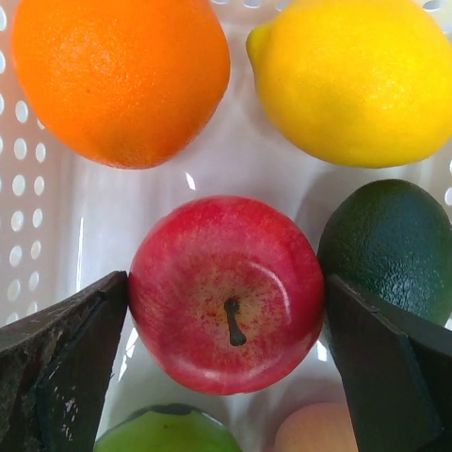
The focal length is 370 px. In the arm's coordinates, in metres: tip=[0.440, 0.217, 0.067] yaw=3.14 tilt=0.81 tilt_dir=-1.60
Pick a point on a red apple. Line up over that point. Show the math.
Red apple: pixel (225, 278)
Where the gripper would land: (227, 279)
Offset right in the image ~ -0.002 m
Offset up in the image ~ 0.005 m
Image right, in the arm's axes = (cos(yaw), sin(yaw)) = (cos(3.14), sin(3.14)) = (-1.000, 0.002)
Image up, in the arm's axes = (-sin(yaw), cos(yaw)) = (-0.002, -1.000)
Move = offset right * image right + offset up * image up = -0.002 * (-1.000, 0.002) + 0.005 * (-0.002, -1.000) = (0.002, -0.005) m
New position = tip + move = (0.440, 0.217) + (0.002, -0.005) = (0.442, 0.212) m
Distance to move = sqrt(0.002**2 + (-0.005)**2) = 0.005 m
Lined up before the move (within 0.02 m)? 0.005 < 0.02, so yes
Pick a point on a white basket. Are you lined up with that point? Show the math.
White basket: pixel (37, 220)
Where the gripper would land: (227, 279)
Offset right in the image ~ -0.089 m
Offset up in the image ~ 0.022 m
Image right, in the arm's axes = (cos(yaw), sin(yaw)) = (cos(3.14), sin(3.14)) = (-1.000, 0.002)
Image up, in the arm's axes = (-sin(yaw), cos(yaw)) = (-0.002, -1.000)
Move = offset right * image right + offset up * image up = -0.089 * (-1.000, 0.002) + 0.022 * (-0.002, -1.000) = (0.089, -0.022) m
New position = tip + move = (0.440, 0.217) + (0.089, -0.022) = (0.529, 0.195) m
Distance to move = sqrt(0.089**2 + (-0.022)**2) = 0.092 m
Lined up (within 0.02 m)? 0.092 >= 0.02, so no
